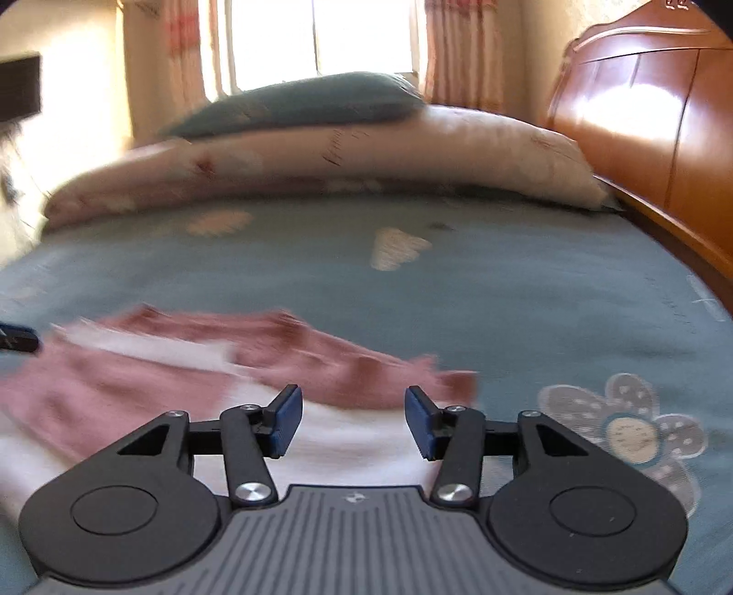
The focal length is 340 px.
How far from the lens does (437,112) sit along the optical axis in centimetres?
64.8

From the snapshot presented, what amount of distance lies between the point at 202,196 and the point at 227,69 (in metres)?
1.963

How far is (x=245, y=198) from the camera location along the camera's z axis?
73.2 centimetres

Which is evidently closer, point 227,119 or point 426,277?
point 426,277

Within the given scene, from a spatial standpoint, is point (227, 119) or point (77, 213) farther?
point (77, 213)

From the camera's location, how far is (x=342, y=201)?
641 millimetres

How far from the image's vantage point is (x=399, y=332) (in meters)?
0.293

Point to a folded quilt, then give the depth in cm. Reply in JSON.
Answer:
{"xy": [366, 155], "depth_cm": 63.8}

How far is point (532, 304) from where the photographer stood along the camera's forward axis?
0.313m

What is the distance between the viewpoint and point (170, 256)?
486 millimetres

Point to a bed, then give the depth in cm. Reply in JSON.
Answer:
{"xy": [504, 293], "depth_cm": 33.3}

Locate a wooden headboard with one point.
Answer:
[650, 123]

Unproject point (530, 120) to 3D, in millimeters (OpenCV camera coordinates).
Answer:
(1039, -1137, 1587)

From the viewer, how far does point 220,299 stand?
36.1 cm

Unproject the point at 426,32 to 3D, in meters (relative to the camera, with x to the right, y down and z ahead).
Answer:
(0.419, -1.649, 1.462)

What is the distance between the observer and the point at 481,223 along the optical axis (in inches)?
20.11

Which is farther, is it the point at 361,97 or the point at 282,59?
the point at 282,59

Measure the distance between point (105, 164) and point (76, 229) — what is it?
22.7 cm

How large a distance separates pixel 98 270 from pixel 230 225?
26.5 cm

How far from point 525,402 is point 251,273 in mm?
335

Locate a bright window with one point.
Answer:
(316,36)
